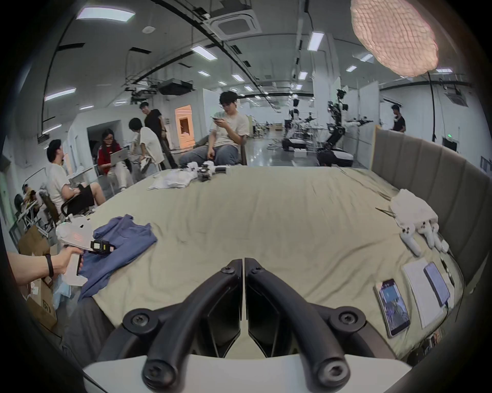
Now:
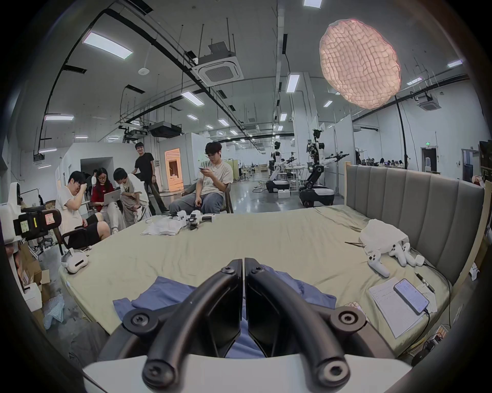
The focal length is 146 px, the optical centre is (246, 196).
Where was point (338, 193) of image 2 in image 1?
[357, 160]
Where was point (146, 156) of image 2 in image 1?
[153, 112]
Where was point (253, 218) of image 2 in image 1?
[273, 171]
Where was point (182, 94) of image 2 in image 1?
[193, 48]
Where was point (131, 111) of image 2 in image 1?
[138, 72]
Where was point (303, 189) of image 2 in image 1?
[321, 149]
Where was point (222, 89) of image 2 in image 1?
[237, 44]
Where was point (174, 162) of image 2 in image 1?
[185, 119]
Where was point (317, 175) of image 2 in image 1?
[337, 138]
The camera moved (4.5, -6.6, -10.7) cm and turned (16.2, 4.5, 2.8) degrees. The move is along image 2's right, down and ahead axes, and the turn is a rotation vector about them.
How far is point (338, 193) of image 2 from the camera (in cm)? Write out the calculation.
In image 1: (357, 160)
Lens distortion: too large to triangulate
Depth by eye ≈ 320.1 cm
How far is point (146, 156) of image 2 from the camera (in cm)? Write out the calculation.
In image 1: (153, 112)
Lens distortion: too large to triangulate
Depth by eye ≈ 272.8 cm
